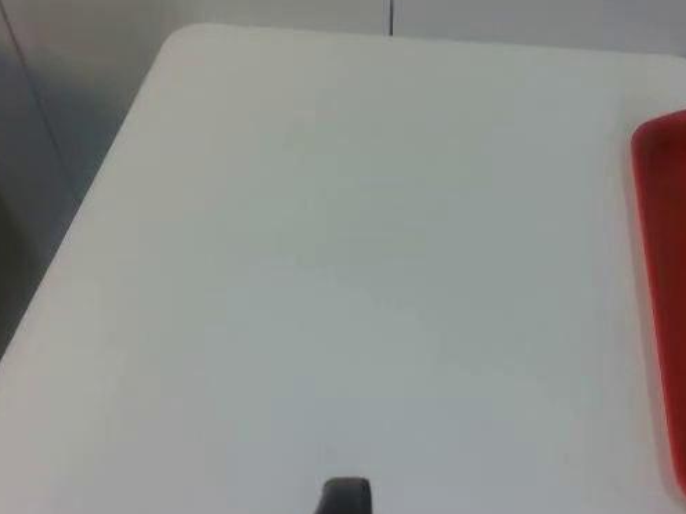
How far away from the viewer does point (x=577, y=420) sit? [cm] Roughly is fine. ~53 cm.
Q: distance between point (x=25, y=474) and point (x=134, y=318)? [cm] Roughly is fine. ~13 cm.
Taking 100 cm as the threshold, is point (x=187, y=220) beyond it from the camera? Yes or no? No.
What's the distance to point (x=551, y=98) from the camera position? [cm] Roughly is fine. ~75 cm.
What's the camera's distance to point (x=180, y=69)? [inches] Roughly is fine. ~31 in.
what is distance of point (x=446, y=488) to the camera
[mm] ~497 mm.
